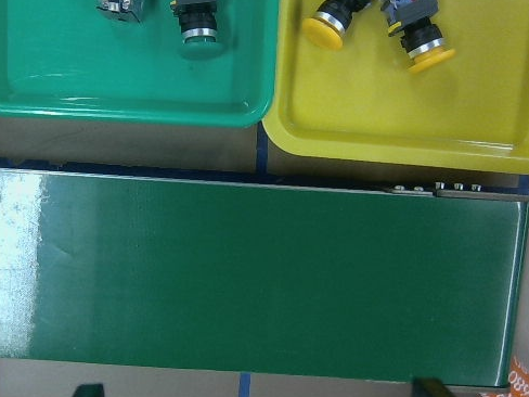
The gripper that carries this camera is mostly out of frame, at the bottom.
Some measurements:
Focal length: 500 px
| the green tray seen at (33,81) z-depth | 432 millimetres |
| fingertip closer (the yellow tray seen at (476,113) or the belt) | the belt |
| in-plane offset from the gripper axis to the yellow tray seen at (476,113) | right: 212 millimetres; up: 111 millimetres |
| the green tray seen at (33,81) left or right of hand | left |
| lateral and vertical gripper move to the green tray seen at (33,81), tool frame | left: 171 millimetres; up: 137 millimetres |
